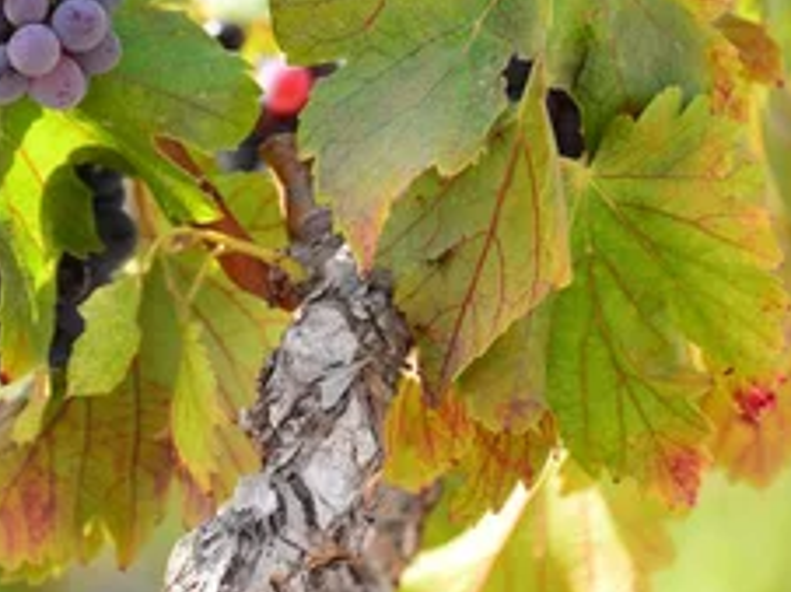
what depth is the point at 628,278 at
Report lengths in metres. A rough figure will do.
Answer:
Approximately 1.20 m
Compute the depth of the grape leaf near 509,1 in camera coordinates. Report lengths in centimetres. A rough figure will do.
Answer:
Approximately 117 cm
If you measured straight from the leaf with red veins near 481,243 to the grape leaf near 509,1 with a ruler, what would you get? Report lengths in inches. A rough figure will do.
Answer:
Approximately 3 in
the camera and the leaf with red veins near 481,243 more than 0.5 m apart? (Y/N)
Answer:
Y
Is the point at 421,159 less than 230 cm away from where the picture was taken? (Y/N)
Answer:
Y
